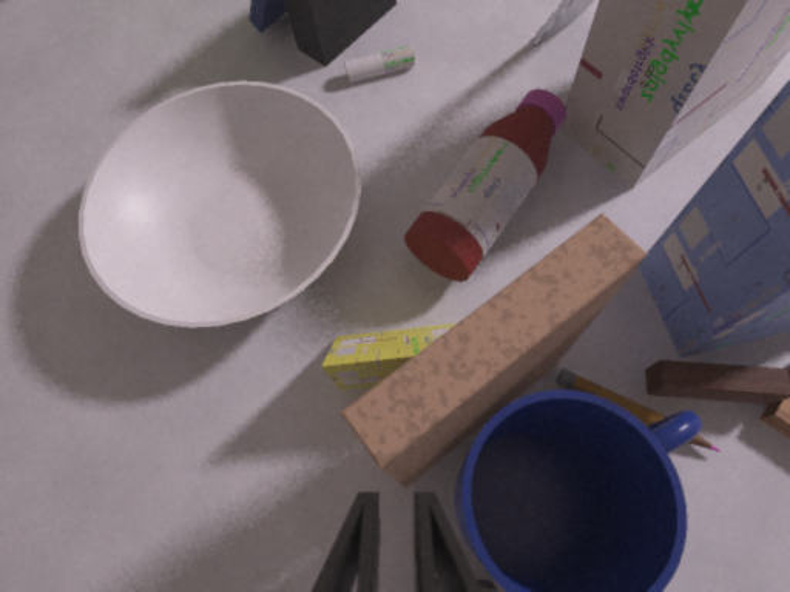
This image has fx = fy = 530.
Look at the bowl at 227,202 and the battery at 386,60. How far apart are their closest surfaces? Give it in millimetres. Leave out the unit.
60

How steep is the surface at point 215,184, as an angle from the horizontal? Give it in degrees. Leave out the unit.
5

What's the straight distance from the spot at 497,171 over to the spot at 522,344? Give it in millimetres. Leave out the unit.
165

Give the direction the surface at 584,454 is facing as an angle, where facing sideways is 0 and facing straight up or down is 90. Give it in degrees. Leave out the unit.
2

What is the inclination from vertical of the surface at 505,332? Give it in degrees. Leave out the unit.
90

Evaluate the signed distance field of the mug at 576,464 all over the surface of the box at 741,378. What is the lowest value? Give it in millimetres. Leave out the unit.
26

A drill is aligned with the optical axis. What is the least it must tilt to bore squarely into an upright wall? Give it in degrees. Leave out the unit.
68

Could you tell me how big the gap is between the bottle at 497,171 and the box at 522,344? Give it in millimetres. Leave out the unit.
47

